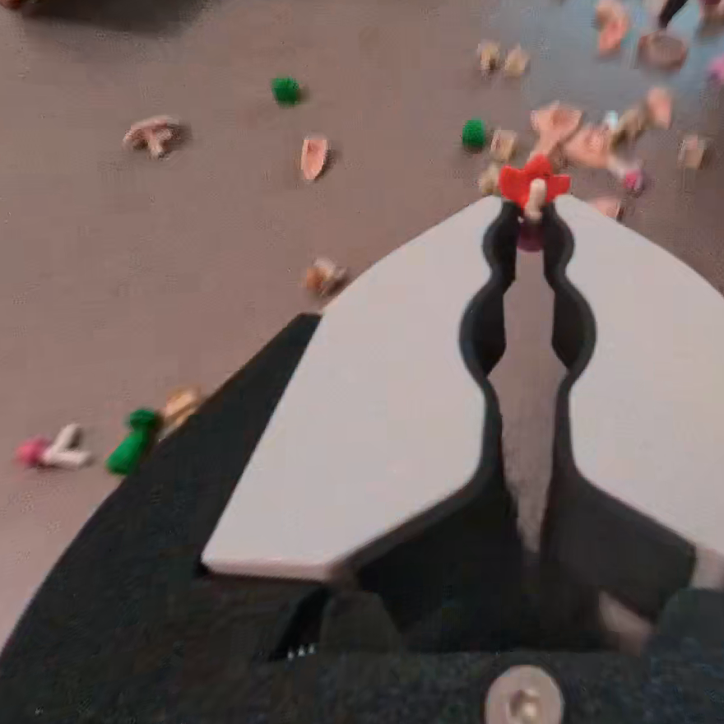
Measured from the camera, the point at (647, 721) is 0.050 m away.
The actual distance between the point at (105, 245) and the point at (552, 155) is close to 0.154 m.
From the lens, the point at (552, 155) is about 0.224 m away.
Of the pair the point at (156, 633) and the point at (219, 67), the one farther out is the point at (219, 67).
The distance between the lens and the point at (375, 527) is 0.072 m.
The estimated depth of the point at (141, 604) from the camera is 0.072 m.
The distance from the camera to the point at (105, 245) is 0.243 m.
